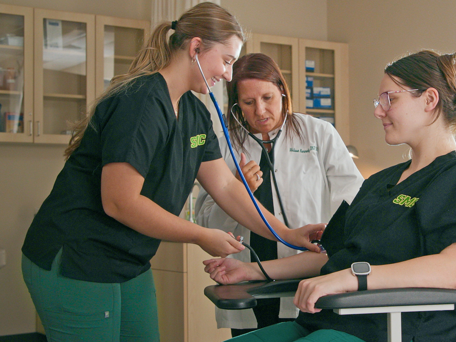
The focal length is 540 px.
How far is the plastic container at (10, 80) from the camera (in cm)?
359.6
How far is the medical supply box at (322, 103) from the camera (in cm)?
470.3
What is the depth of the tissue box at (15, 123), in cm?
358.4
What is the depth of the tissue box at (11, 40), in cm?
361.1
